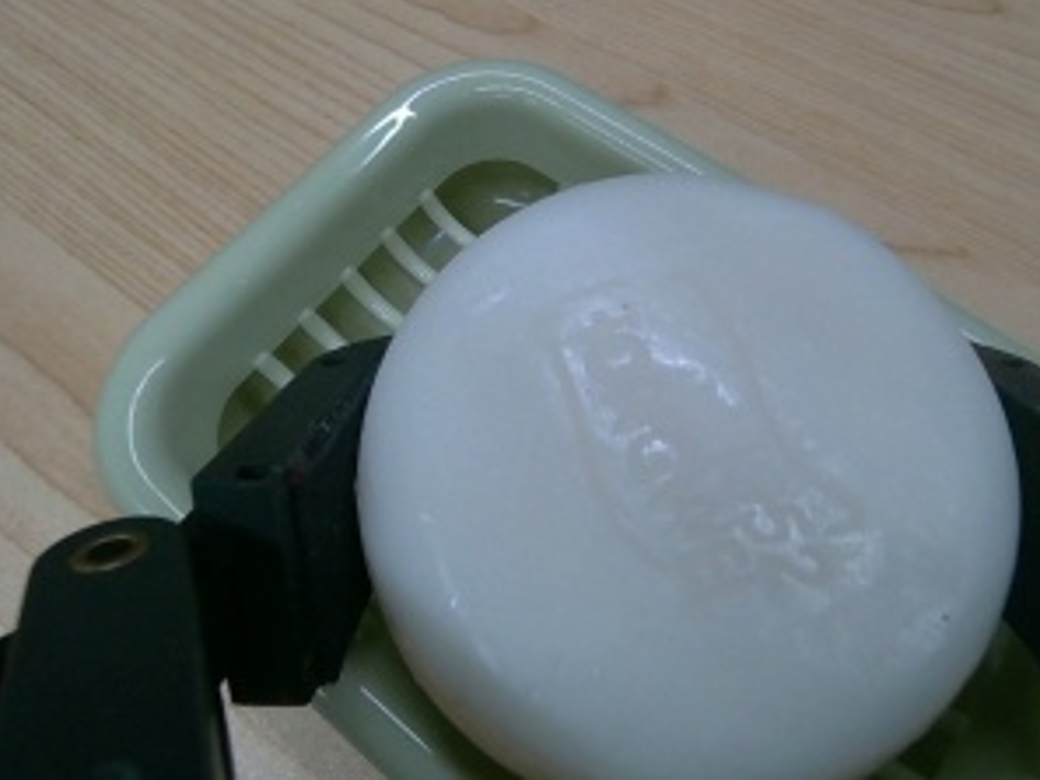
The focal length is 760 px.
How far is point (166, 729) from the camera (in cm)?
4.7
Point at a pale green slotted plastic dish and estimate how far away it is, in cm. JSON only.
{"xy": [491, 134], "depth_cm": 11.8}
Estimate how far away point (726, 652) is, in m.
0.060
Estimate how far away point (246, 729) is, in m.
0.105
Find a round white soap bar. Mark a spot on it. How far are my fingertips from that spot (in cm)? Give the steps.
Where the fingertips would meet: pixel (657, 404), depth ≈ 11.2 cm
Round white soap bar: pixel (688, 491), depth ≈ 6.4 cm
Ahead = object depth - fingertip depth = 6.4 - 11.2 = -4.8 cm
Right of the fingertips ≈ -0.1 cm
Down from the fingertips ≈ 0.5 cm
Total distance = √(ahead² + right² + down²) = √((-4.8)² + (-0.1)² + 0.5²) = 4.8 cm
